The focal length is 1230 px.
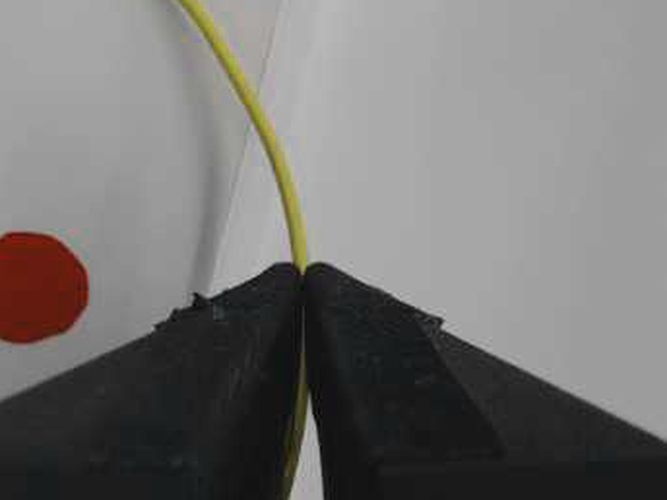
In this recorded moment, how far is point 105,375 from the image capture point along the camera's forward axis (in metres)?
0.100

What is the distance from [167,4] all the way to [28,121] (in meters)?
0.027

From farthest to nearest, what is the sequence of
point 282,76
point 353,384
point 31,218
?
1. point 282,76
2. point 31,218
3. point 353,384

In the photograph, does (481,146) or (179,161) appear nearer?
(179,161)

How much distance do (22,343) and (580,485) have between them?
4.63 inches

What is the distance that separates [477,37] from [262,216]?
0.048 m

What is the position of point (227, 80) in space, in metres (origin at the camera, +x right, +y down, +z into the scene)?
(-0.016, -0.025, 0.181)

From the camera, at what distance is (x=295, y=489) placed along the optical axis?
0.202m

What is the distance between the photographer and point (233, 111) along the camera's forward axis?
182mm

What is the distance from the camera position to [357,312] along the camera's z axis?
0.441 feet

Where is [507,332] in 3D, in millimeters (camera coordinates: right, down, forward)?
(29, 14, 208)

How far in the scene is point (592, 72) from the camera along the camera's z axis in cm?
21.3

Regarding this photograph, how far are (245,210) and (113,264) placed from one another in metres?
0.028

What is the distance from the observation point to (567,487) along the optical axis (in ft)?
0.244

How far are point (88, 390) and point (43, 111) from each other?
0.091 m

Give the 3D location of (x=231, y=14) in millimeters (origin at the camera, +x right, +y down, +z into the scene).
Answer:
(-15, -35, 182)

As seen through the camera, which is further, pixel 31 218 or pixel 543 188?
pixel 543 188

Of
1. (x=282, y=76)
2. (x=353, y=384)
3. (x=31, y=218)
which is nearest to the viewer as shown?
(x=353, y=384)

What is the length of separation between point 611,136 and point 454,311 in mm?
41

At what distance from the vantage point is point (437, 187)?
207mm

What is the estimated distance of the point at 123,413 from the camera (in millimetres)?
87

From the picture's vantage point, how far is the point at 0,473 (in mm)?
73
